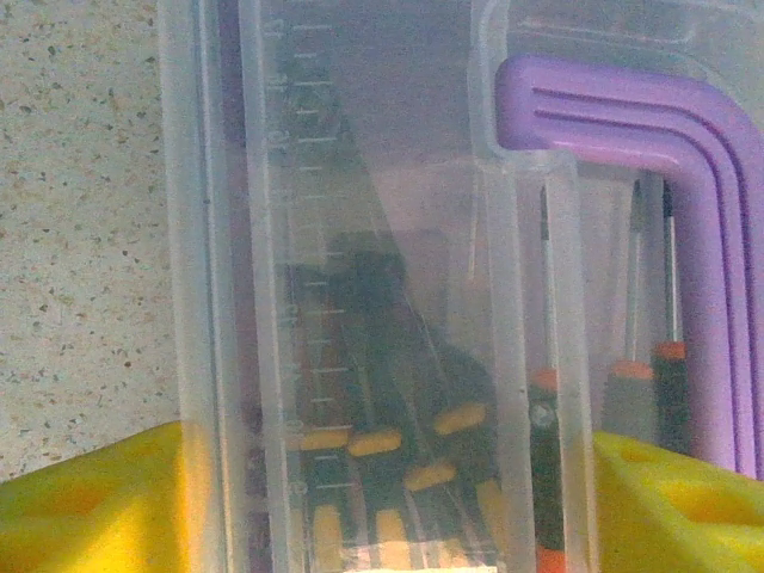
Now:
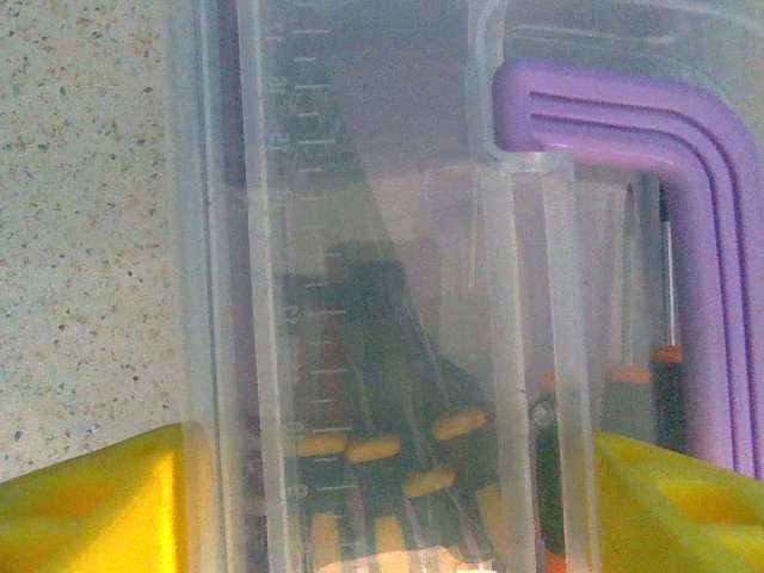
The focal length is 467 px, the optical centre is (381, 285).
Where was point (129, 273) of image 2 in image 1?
[124, 253]
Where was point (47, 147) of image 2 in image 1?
[31, 110]
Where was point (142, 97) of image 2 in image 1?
[143, 67]
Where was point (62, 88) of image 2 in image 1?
[51, 48]
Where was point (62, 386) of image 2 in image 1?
[42, 372]
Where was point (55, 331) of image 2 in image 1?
[35, 312]
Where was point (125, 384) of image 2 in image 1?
[116, 371]
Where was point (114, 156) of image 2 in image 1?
[110, 127]
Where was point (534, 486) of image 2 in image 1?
moved
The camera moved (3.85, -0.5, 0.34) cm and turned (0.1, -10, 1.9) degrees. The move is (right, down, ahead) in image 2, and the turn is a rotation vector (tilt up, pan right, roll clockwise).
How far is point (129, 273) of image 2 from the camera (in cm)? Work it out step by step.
Same point in image 1: (124, 253)
Lens distortion: small
Without the rotation = (124, 253) rotated by (-0.1, 10, -1.9) degrees = (221, 263)
Shift in x = 221 − 129 = 92 px
Pixels from centre = 221 − 381 = -160 px
Depth = (focal length × move right − pixels from centre × move ahead) ÷ shift = (467 × 3.85 − (-160) × 0.34) ÷ 92 = (1797.95 − (-54.4)) ÷ 92 = 1852.35 ÷ 92 = 20.1 cm
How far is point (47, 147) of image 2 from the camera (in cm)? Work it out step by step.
Same point in image 1: (31, 110)
Lens distortion: small
Without the rotation = (31, 110) rotated by (-0.1, 10, -1.9) degrees = (140, 138)
Shift in x = 140 − 47 = 93 px
Pixels from centre = 140 − 381 = -241 px
Depth = (focal length × move right − pixels from centre × move ahead) ÷ shift = (467 × 3.85 − (-241) × 0.34) ÷ 93 = (1797.95 − (-81.94)) ÷ 93 = 1879.89 ÷ 93 = 20.2 cm
